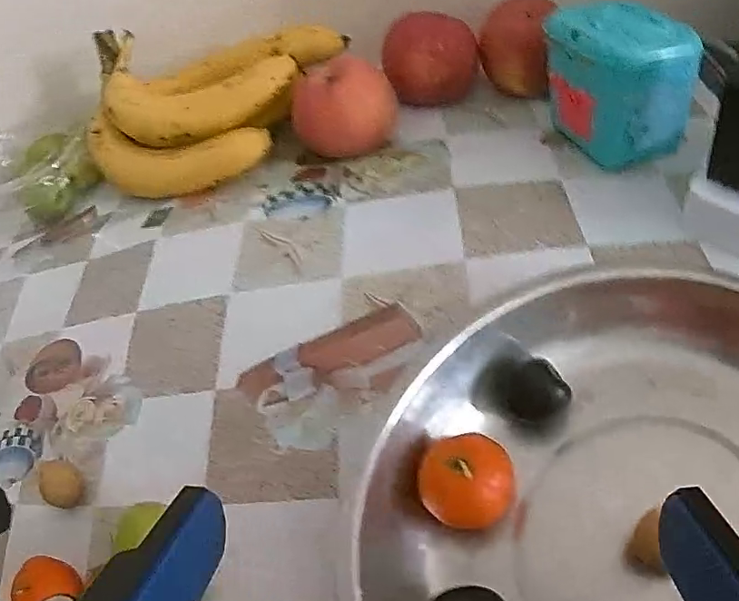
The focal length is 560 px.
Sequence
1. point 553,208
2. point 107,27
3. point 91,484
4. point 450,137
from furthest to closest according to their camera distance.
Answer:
1. point 107,27
2. point 450,137
3. point 553,208
4. point 91,484

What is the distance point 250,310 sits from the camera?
1.005 feet

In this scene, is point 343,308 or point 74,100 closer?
point 343,308

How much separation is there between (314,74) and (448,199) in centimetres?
13.4

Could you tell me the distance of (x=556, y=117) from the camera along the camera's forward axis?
0.349m

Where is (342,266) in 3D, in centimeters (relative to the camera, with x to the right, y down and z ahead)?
(-1.5, -1.9, 31.1)

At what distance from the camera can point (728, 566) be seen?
0.070m

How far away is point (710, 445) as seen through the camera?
0.654 feet

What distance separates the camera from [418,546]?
199 mm

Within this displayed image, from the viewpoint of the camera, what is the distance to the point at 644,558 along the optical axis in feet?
0.556

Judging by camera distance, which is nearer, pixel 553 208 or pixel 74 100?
pixel 553 208

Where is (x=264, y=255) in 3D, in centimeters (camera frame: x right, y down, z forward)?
(-6.3, -2.7, 33.2)

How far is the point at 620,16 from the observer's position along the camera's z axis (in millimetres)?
280

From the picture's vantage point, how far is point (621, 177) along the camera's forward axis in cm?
31.5

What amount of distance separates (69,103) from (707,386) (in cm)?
59.7

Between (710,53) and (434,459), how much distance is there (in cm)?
42.6

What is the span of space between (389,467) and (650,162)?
260 millimetres

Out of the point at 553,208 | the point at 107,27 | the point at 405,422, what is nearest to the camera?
the point at 405,422

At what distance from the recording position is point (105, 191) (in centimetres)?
45.3

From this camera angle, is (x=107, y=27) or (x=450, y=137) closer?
(x=450, y=137)

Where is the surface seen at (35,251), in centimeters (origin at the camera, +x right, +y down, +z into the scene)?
(-28.5, -4.5, 41.2)

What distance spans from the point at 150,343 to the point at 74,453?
0.257 ft

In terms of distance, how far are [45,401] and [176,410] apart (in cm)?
10.8
